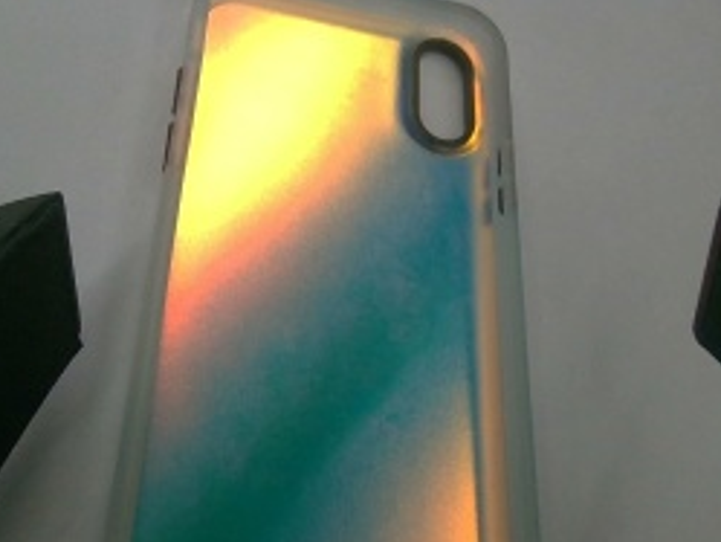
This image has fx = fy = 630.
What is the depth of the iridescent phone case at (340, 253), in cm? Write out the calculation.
Real size ≈ 8.1 cm
Edge pixels: (152, 253), (519, 253)
Size in the image = 519 − 152 = 367 px
Distance = focal length × real size / size in the image = 630 × 8.1 / 367 = 13.9 cm
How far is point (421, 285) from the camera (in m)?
0.134
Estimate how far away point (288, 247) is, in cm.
12.9
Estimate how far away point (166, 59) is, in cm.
13.8
